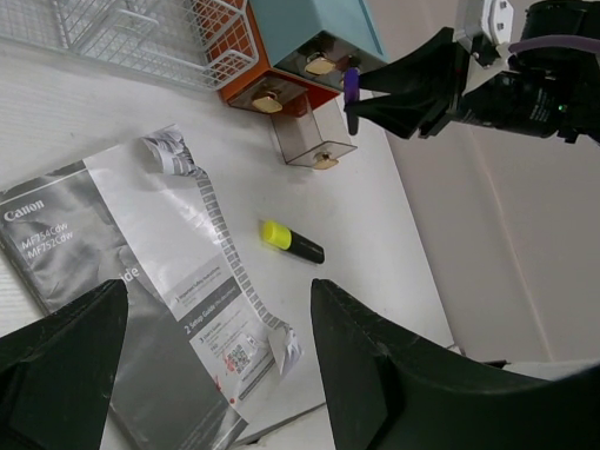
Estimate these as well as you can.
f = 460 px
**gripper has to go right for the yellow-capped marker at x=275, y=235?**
yes

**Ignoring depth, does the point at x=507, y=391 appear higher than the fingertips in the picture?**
no

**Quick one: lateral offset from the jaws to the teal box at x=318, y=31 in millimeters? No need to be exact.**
right: 91 millimetres

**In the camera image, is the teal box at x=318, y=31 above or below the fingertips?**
above

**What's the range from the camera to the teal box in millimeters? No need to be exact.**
457 millimetres

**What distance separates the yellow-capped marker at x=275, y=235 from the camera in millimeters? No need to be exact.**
513 millimetres

